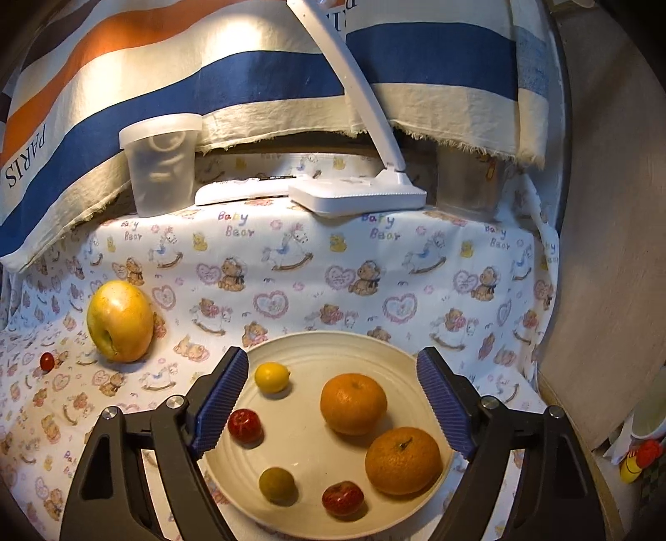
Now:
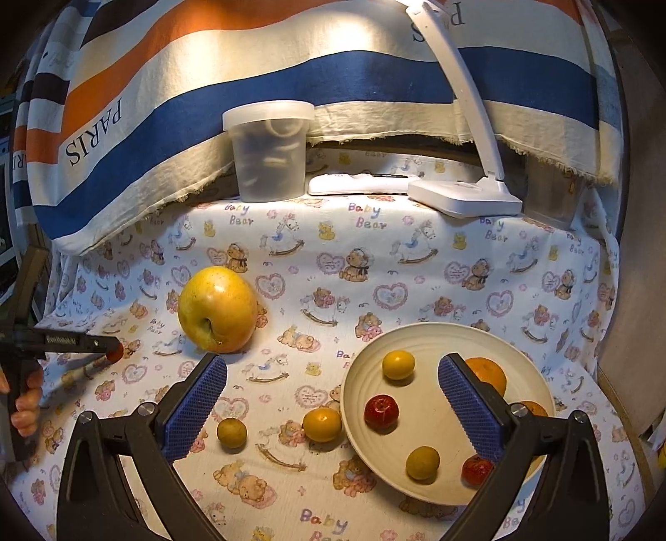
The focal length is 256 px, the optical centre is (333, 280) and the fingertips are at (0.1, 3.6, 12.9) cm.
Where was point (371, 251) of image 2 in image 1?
[243, 259]
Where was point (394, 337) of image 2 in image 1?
[272, 348]
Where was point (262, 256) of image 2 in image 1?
[153, 269]
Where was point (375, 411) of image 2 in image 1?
[234, 425]
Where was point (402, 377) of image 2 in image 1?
[277, 390]
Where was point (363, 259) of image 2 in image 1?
[237, 268]
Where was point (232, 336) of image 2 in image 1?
[126, 347]
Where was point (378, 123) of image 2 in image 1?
[263, 124]
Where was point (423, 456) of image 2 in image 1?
[269, 478]
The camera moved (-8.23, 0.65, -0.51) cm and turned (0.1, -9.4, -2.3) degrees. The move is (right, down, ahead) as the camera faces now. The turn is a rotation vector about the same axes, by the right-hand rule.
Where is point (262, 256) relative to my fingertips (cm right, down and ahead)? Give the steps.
Match in image 1: (153, 269)
Lens distortion: too large to triangulate
Depth ≈ 26.5 cm
Right of the camera ≈ -7.5 cm
Down from the camera ≈ -2.5 cm
From the fingertips = (right, down, depth) - fingertips = (-7.5, -2.5, 26.5) - (0.1, 3.6, 12.9) = (-7.6, -6.1, 13.6) cm
Would the fingertips close on that exact spot? no
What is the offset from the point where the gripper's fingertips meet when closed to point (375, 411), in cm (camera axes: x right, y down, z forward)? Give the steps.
Match in image 1: (234, 425)
Lens distortion: too large to triangulate
Depth ≈ 17.1 cm
Right of the camera ≈ 3.1 cm
Down from the camera ≈ 9.7 cm
From the fingertips = (right, down, depth) - fingertips = (3.1, 9.7, 17.1) - (0.1, 3.6, 12.9) = (3.0, 6.1, 4.2) cm
Would the fingertips close on that exact spot? no
